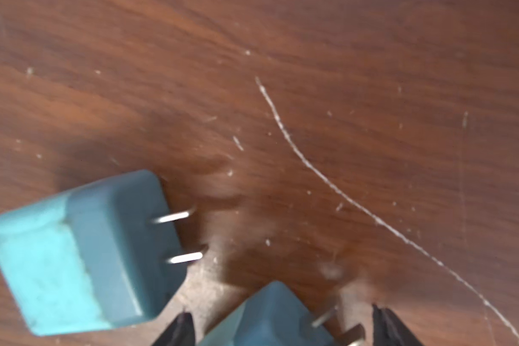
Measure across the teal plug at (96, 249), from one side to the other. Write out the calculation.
Actual size ≈ 3.7 cm
Edges: (76, 188), (121, 326)
Size in pixels = √((121 − 76)² + (326 − 188)²) = 145 px
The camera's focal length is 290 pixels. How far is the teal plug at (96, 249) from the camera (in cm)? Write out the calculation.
Depth = focal length × actual size / size in pixels = 290 × 3.7 / 145 = 7.4 cm
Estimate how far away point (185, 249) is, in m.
0.100
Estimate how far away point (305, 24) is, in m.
0.082
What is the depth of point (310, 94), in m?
0.087
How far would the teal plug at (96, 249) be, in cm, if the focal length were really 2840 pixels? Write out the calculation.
Depth = focal length × actual size / size in pixels = 2840 × 3.7 / 145 = 72.5 cm
